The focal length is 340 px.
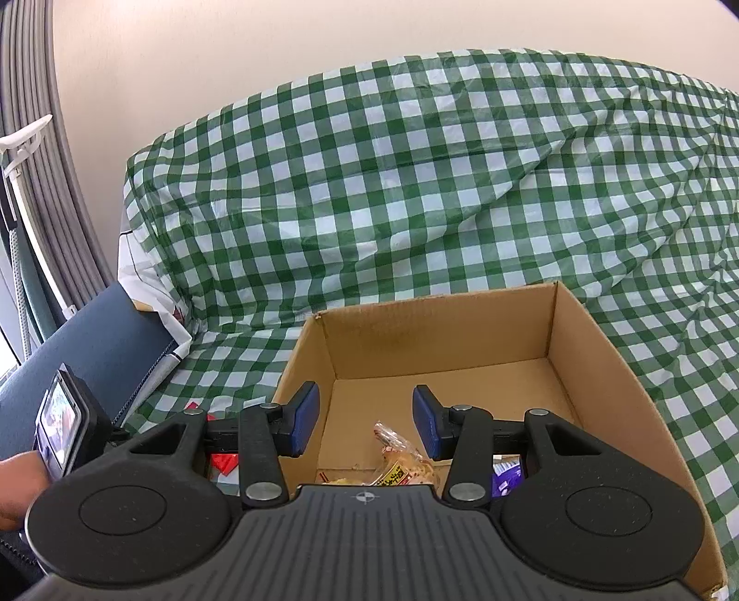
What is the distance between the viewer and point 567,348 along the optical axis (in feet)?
1.056

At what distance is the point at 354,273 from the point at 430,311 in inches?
9.48

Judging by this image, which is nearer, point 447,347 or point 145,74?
point 447,347

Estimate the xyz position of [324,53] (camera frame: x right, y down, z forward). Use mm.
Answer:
(-87, -533, 571)

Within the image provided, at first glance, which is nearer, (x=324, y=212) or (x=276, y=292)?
(x=324, y=212)

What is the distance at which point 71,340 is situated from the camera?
0.395 meters

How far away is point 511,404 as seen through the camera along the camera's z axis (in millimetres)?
338

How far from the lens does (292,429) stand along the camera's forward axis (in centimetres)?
9.4

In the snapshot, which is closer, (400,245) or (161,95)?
(400,245)

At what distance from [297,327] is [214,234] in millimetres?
233

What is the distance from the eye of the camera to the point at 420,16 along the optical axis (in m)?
0.511

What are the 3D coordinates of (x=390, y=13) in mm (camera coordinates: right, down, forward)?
(50, -610, 513)

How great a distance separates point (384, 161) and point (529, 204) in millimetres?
263

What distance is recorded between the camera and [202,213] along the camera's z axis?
1.859 feet

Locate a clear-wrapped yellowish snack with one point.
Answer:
(402, 463)

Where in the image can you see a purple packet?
(506,479)

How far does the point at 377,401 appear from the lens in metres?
0.390

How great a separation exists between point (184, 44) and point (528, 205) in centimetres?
86.0

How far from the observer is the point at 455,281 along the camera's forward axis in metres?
0.558
